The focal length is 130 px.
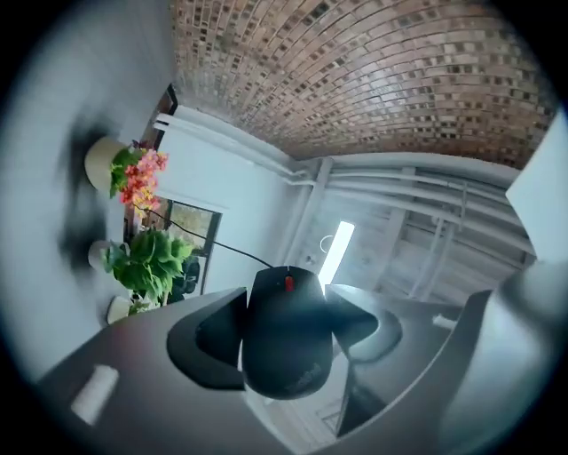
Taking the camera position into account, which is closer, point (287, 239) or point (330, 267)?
point (330, 267)

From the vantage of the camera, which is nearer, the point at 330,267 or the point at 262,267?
the point at 330,267

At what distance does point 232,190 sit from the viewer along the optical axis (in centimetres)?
206.3

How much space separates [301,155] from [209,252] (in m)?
2.411

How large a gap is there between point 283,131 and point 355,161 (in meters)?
1.074

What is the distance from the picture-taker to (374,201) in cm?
138.5

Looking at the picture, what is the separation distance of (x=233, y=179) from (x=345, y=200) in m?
1.873

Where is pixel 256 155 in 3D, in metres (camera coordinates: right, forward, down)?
(-0.443, 1.896, -1.061)

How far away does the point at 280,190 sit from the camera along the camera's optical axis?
2.463m

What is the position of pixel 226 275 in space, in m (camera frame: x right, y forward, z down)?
(-1.170, 2.483, 1.002)

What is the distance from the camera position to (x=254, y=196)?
89.29 inches

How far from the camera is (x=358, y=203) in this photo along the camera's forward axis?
1.918m

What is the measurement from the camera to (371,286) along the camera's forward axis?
1295mm

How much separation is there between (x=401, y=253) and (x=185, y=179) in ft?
10.085

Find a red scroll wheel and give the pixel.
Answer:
(288,283)

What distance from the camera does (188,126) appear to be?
4.253 feet

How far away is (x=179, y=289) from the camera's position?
1.459 m
